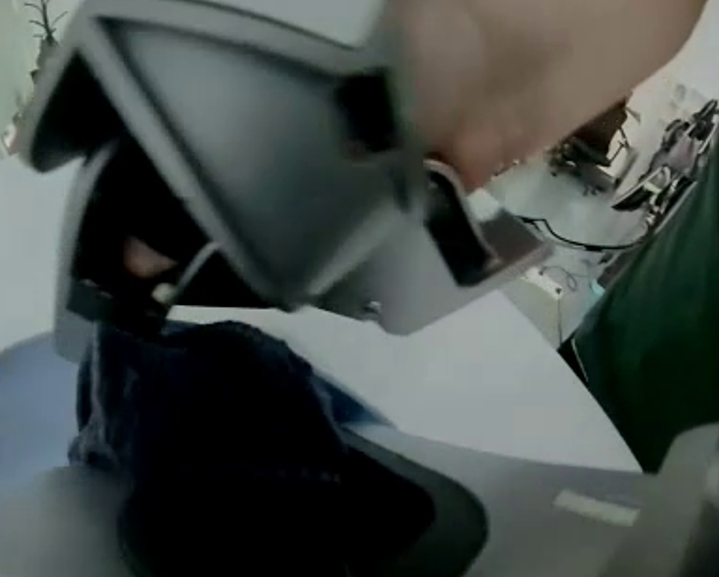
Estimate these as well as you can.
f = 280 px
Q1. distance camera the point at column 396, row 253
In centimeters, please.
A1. 9.4cm

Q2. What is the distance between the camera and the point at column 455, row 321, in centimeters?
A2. 19.1cm

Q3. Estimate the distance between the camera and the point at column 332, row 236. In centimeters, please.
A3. 6.1cm

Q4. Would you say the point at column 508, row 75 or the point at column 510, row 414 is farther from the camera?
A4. The point at column 510, row 414

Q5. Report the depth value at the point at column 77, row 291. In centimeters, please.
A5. 6.0cm

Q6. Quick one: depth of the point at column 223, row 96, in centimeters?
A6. 4.0cm

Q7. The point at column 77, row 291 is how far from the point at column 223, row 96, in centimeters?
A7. 7.4cm

